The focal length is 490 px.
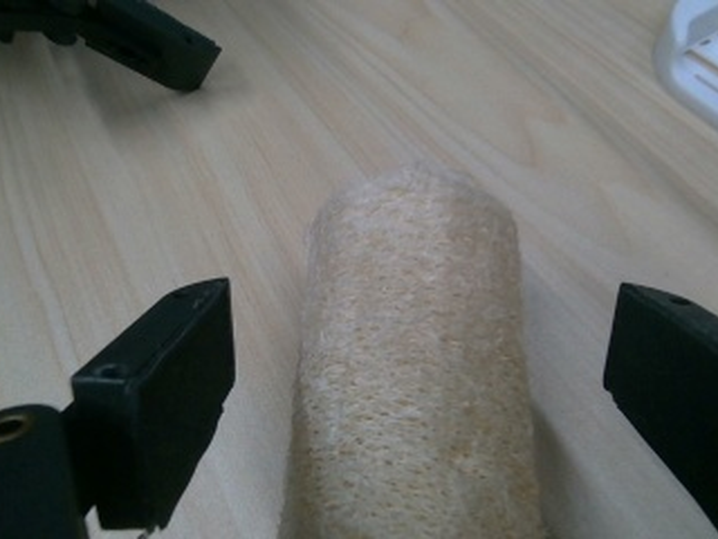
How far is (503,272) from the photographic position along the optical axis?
10.0 centimetres

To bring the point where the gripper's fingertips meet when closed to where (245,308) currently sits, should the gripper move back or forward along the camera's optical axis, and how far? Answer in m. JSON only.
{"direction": "forward", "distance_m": 0.034}

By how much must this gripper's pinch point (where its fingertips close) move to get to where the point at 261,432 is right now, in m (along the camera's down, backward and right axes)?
(0.036, -0.016, -0.037)

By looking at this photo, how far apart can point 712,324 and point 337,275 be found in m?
0.064

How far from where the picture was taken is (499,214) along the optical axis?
4.16 inches

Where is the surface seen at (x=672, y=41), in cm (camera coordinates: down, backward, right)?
(-8.0, -16.6, 10.9)

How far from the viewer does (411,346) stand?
0.085 metres

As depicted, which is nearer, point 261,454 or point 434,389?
point 434,389

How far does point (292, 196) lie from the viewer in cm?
16.5

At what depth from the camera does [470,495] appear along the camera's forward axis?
77 mm

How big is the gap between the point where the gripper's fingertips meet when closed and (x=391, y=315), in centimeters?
2.5

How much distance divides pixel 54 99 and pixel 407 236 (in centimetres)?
18.3

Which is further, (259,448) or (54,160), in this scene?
(54,160)

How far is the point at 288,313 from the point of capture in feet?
0.473

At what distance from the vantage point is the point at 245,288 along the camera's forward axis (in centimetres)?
15.0

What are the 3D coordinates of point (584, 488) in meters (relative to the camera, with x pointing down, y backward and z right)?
(0.052, -0.114, 0.054)

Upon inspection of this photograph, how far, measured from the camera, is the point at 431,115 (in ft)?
0.578

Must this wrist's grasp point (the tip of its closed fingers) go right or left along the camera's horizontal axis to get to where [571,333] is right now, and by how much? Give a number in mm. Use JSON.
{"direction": "right", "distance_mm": 47}

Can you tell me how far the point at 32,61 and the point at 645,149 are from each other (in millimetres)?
251

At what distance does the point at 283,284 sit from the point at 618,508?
10.5 cm

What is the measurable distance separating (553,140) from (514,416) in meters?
0.112

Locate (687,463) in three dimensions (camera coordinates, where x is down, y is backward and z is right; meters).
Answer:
(0.030, -0.074, 0.051)

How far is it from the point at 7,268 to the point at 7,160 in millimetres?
51

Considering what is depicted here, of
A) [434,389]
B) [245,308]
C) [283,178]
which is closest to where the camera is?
[434,389]

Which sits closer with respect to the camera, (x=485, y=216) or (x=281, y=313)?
(x=485, y=216)

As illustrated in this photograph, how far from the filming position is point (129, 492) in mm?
64

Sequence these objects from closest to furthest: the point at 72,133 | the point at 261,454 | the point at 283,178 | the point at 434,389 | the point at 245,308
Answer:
1. the point at 434,389
2. the point at 261,454
3. the point at 245,308
4. the point at 283,178
5. the point at 72,133
